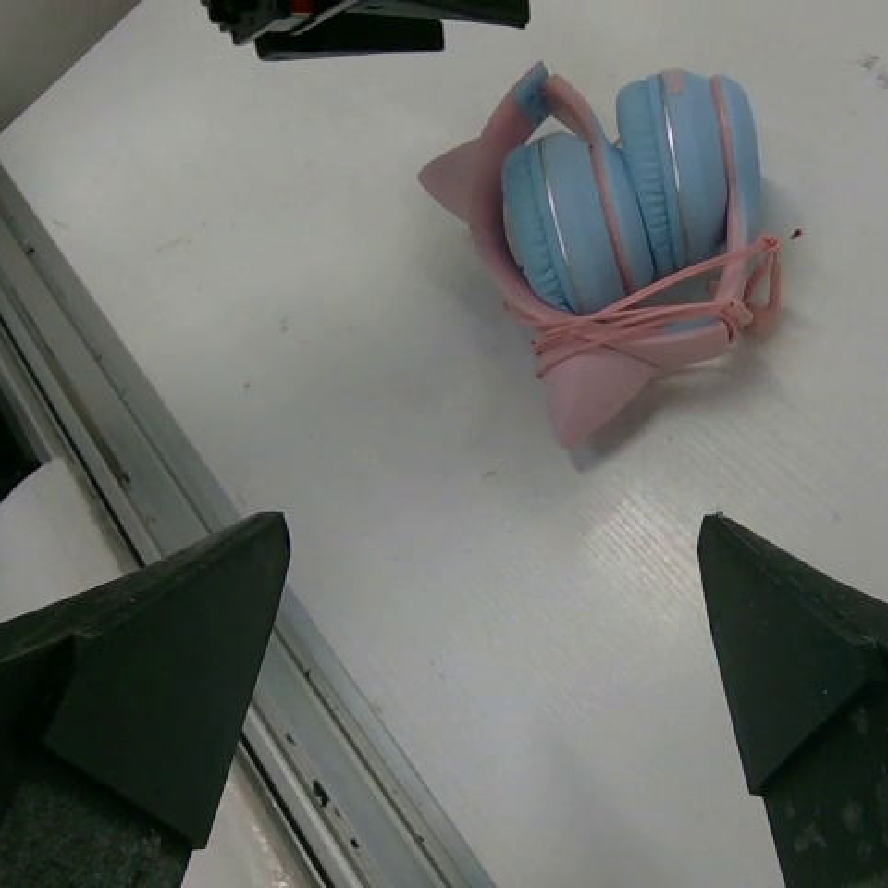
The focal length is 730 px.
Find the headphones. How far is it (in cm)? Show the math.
Pixel: (602, 230)
Edges: (510, 246), (755, 132)
Size in the image = √((755 - 510)² + (246 - 132)²) = 270 px
Actual size ≈ 10.9 cm
Distance = focal length · actual size / size in the image = 730 · 10.9 / 270 = 29.5 cm
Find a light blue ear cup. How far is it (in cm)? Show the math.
Pixel: (672, 143)
Edges: (656, 76), (702, 259)
Size in the image = √((702 - 656)² + (259 - 76)²) = 189 px
Actual size ≈ 7.7 cm
Distance = focal length · actual size / size in the image = 730 · 7.7 / 189 = 29.7 cm
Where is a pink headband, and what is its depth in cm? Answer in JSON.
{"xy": [598, 359], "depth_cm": 29.6}
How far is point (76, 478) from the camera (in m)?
0.416
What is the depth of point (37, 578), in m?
0.389
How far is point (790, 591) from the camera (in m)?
0.101
